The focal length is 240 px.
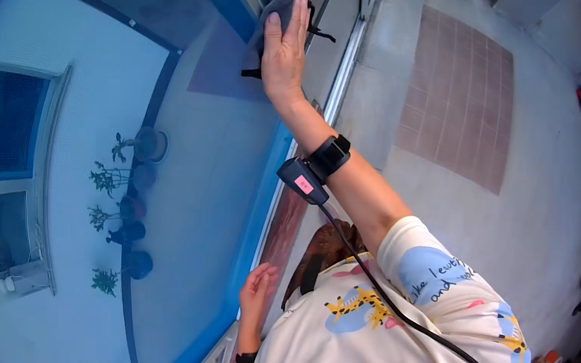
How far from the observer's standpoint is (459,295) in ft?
0.518

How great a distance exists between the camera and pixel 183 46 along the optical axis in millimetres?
1336

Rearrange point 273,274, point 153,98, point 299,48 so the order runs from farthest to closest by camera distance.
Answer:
point 153,98, point 273,274, point 299,48

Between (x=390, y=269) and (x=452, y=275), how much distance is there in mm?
81

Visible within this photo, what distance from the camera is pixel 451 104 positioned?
1196 millimetres

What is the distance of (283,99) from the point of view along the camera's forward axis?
0.267 meters

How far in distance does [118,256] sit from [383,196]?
188.2 centimetres

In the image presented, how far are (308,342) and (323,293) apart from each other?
9.3 cm

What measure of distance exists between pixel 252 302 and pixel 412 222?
0.330m

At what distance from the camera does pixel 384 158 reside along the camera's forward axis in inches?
50.12

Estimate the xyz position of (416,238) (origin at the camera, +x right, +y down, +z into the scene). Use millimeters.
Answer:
(148, 64, 240)

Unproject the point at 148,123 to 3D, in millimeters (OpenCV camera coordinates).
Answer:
(-951, -407, 1338)

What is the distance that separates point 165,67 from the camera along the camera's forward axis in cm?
132.7

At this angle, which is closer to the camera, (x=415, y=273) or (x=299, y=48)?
(x=415, y=273)

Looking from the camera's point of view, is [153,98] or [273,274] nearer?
[273,274]

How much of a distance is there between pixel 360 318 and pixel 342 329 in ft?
0.081

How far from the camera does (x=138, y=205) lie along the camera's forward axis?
1.393 meters

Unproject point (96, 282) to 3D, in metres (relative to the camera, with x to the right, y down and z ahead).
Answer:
(-1.333, 0.647, 1.077)

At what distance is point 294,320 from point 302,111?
280 mm

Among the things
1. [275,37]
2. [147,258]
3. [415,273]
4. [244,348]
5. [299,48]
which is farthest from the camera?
[147,258]

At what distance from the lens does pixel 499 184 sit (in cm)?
114.8

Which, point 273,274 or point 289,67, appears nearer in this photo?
point 289,67

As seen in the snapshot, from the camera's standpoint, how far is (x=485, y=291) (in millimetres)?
145
